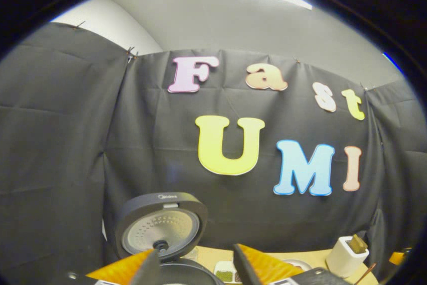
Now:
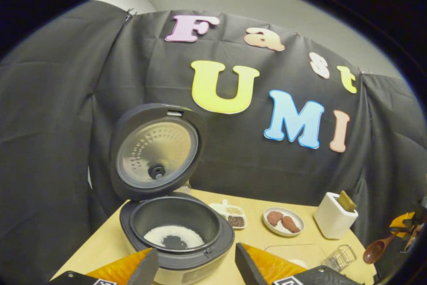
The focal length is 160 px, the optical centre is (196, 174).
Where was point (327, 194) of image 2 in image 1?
[340, 238]
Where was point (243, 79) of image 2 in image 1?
[248, 134]
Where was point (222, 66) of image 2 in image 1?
[226, 121]
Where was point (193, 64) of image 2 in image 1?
[197, 121]
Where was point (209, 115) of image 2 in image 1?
[216, 178]
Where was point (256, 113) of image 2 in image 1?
[264, 169]
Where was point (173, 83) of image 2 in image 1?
[179, 143]
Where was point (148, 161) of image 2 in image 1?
[152, 239]
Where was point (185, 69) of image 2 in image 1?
[191, 127]
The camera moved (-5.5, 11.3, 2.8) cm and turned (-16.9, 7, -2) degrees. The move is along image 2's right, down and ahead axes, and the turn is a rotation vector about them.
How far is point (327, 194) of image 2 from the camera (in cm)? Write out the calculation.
Same point in image 1: (340, 238)
Lens distortion: too large to triangulate
Estimated depth ≈ 61.9 cm
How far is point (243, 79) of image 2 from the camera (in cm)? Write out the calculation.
Same point in image 1: (248, 134)
Lens distortion: too large to triangulate
Estimated depth ≈ 68.0 cm
